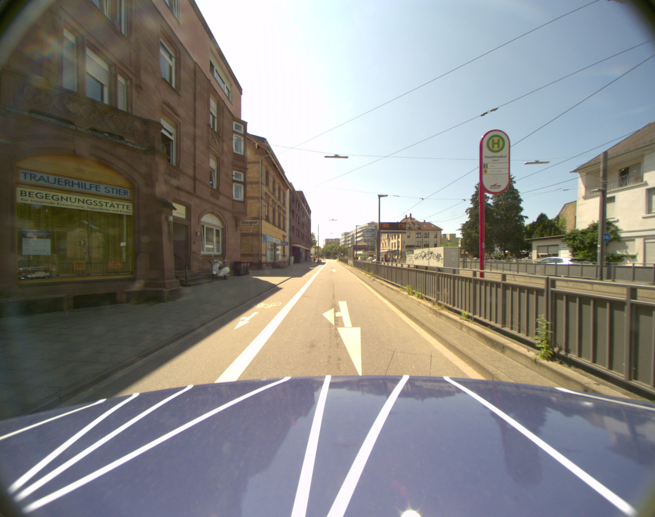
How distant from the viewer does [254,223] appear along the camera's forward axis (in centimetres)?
2376

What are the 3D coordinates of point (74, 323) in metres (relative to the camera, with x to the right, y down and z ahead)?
(-5.80, 1.42, 5.26)

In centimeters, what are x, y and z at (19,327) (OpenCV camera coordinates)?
(-651, 140, 484)

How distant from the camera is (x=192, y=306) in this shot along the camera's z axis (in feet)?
23.9

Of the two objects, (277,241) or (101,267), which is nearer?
(101,267)

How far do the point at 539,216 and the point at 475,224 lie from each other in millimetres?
9303

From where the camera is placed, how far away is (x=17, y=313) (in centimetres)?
504

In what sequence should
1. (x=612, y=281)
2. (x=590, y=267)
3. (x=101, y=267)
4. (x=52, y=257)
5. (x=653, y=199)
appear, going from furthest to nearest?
(x=653, y=199)
(x=590, y=267)
(x=612, y=281)
(x=101, y=267)
(x=52, y=257)

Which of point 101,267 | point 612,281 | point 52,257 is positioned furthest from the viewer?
point 612,281

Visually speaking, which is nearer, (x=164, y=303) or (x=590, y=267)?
(x=164, y=303)

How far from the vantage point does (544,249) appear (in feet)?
88.4

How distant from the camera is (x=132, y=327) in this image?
5177mm

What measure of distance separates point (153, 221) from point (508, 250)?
50831 mm

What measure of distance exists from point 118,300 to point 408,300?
831 centimetres

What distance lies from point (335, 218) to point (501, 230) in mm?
30561

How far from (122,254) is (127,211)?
137 centimetres

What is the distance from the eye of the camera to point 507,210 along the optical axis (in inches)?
1650

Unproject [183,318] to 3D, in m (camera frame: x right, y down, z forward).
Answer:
(-3.85, 1.51, 6.08)

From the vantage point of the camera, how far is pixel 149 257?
694 centimetres

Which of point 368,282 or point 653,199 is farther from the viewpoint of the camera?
point 653,199

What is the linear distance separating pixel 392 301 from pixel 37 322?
9.01 m

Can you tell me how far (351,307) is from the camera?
7.44 metres

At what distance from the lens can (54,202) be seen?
570 centimetres
